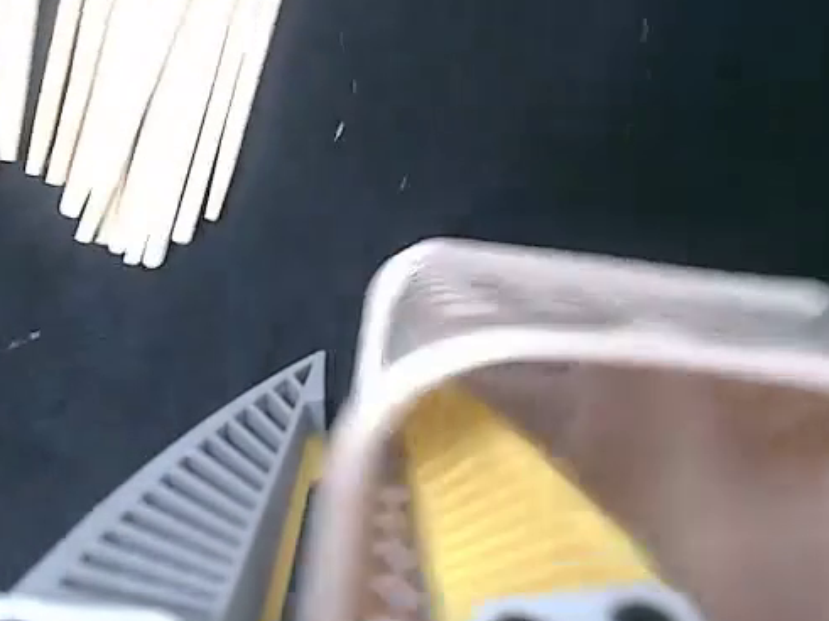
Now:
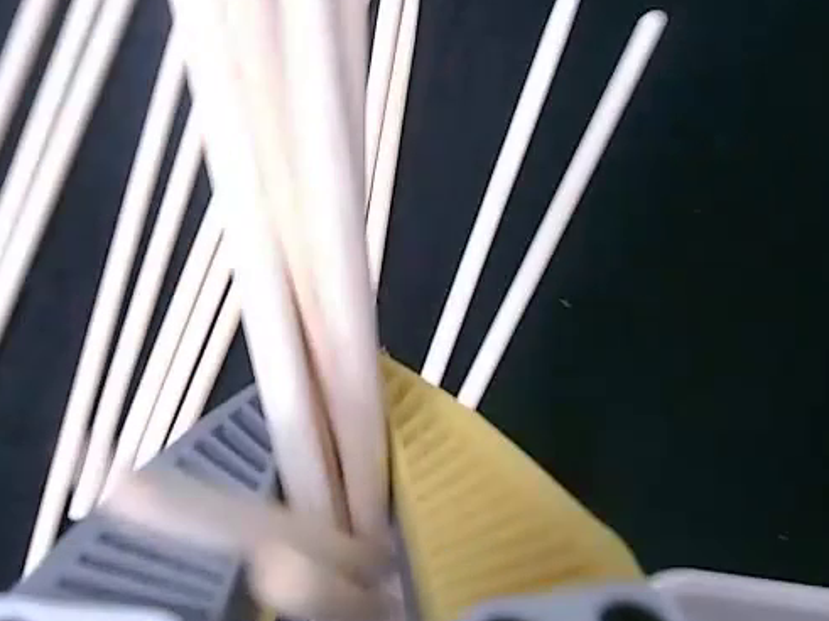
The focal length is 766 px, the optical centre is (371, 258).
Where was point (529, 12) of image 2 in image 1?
out of view
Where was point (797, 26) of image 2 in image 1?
out of view
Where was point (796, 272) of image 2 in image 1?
out of view
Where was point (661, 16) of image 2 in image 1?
out of view
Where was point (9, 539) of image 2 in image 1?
out of view
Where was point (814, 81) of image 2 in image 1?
out of view
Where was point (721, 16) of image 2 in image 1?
out of view
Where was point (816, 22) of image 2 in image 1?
out of view
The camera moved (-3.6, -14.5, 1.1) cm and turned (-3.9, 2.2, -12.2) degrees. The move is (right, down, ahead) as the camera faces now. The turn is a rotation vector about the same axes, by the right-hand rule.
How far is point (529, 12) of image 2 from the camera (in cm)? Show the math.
In image 1: out of view, so can't triangulate
Estimated depth ≈ 18.8 cm
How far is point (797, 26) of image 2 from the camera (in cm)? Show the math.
In image 1: out of view, so can't triangulate
Estimated depth ≈ 18.9 cm
